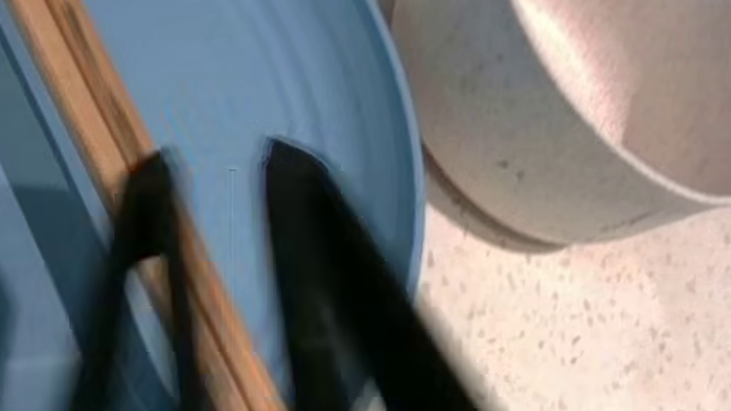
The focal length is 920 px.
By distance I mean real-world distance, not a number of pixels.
d(pixel (x=675, y=54), pixel (x=193, y=62)) ... 6.6 in.
farther from lens, pixel (x=454, y=72) or pixel (x=675, y=54) ... Pixel (x=675, y=54).
pixel (x=437, y=14) distance from viewpoint ... 10.0 in.
